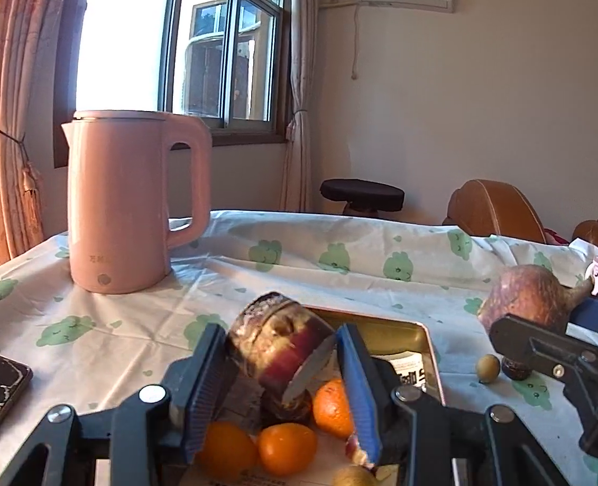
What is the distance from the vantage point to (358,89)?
2.374 m

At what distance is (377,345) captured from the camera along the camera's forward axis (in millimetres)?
277

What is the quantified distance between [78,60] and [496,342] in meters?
1.241

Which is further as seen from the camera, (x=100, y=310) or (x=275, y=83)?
(x=275, y=83)

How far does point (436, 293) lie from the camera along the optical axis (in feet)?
1.349

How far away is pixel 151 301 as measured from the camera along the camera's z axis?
1.094 feet

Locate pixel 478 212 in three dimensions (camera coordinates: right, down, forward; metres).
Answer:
(0.915, -0.157, 1.466)

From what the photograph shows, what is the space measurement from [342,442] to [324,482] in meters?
0.034

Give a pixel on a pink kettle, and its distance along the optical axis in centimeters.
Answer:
(126, 201), 32.4 centimeters

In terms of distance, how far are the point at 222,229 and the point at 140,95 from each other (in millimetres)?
1127

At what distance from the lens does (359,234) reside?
47.1 cm

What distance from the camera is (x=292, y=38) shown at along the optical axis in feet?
6.651

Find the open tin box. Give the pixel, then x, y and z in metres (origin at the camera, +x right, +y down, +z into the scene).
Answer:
[417,338], at (0.104, 0.082, 0.260)

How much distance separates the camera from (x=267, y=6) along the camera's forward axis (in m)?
1.835

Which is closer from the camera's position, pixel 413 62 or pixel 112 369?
pixel 112 369

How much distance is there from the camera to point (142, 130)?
1.020ft

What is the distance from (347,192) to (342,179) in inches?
12.99

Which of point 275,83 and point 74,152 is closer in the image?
point 74,152

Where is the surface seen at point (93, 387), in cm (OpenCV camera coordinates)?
(-16.1, 11.4, 20.0)
